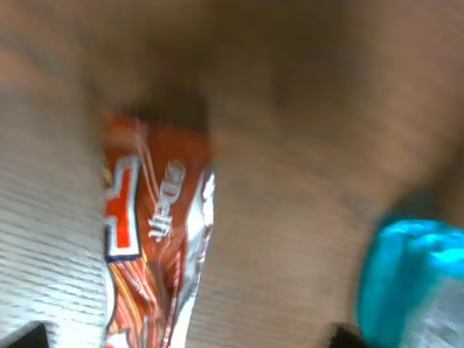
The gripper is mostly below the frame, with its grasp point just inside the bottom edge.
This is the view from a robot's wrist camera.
Q1. What's the spacing between the jaw tips and the red-orange candy wrapper? Round it.
A1. 0.06 meters

